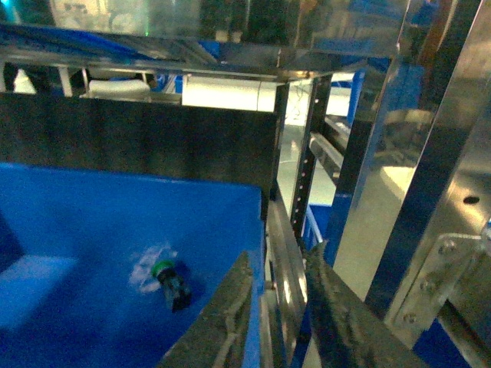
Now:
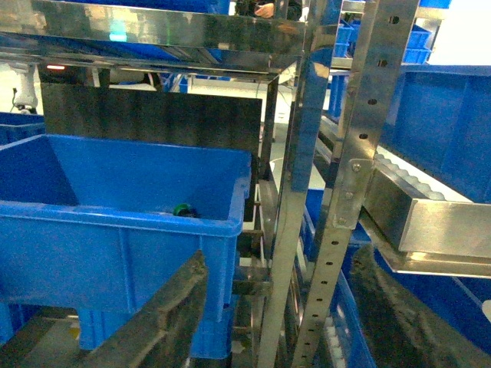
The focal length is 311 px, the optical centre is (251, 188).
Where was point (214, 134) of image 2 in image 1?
[209, 162]
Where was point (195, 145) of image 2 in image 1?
[182, 176]
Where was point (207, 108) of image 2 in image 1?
[199, 125]
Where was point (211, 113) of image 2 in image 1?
[205, 133]
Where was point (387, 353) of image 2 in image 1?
on the gripper
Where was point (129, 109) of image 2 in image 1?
[88, 126]
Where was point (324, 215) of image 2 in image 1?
[381, 304]
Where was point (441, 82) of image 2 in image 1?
out of view
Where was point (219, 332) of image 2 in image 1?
out of view
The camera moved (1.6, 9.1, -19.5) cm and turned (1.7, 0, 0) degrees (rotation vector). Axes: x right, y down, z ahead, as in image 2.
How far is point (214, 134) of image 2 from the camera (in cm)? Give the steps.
Match in image 1: (209, 162)
Lens distortion: small
Corrected for the turn = (209, 162) rotated by (-1.7, 0, 0) degrees = (209, 171)
Parallax in y = 171 − 134 = 37 px
Pixels from centre = 171 − 188 = -17 px
Depth = (focal length × move down − pixels from centre × move ahead) ÷ parallax = (311 × 9.1 − (-17) × (-19.5)) ÷ 37 = (2830.1 − 331.5) ÷ 37 = 2498.6 ÷ 37 = 67.5 cm
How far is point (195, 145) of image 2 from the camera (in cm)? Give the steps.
Match in image 1: (182, 176)
Lens distortion: small
Corrected for the turn = (182, 176) rotated by (-1.7, 0, 0) degrees = (182, 185)
Parallax in y = 185 − 145 = 40 px
Pixels from centre = 185 − 188 = -3 px
Depth = (focal length × move down − pixels from centre × move ahead) ÷ parallax = (311 × 9.1 − (-3) × (-19.5)) ÷ 40 = (2830.1 − 58.5) ÷ 40 = 2771.6 ÷ 40 = 69.3 cm
